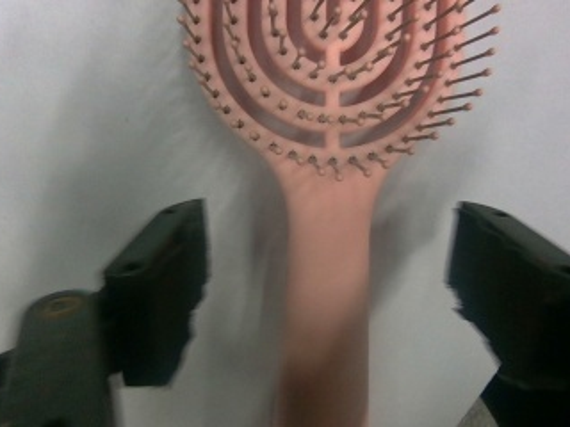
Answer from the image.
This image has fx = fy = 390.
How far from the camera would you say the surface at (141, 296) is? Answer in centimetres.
6.6 cm
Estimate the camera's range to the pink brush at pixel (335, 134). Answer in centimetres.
9.6 cm
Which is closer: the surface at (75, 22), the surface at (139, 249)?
the surface at (139, 249)
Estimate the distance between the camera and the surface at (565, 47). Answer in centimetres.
11.1 cm
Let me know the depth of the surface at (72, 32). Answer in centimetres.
10.7 cm
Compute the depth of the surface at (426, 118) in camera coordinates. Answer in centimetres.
9.8 cm
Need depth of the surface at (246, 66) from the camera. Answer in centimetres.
9.6 cm
